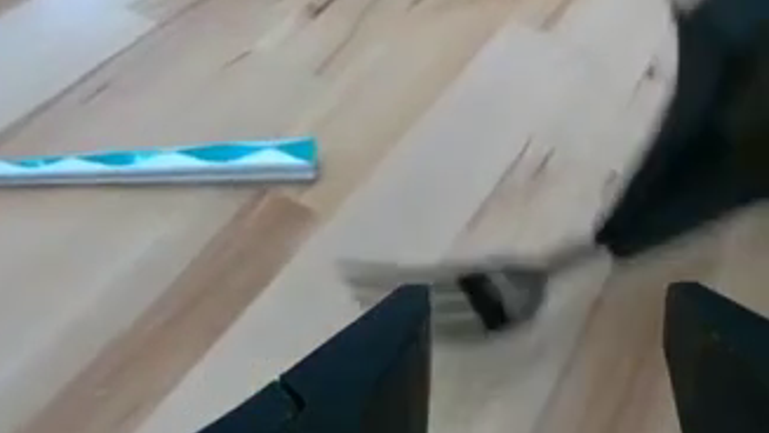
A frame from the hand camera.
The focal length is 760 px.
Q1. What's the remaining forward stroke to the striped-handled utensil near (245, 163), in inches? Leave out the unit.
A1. 6.8

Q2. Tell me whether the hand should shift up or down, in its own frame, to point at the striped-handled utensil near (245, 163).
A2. down

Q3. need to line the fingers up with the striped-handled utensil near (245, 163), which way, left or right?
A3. left

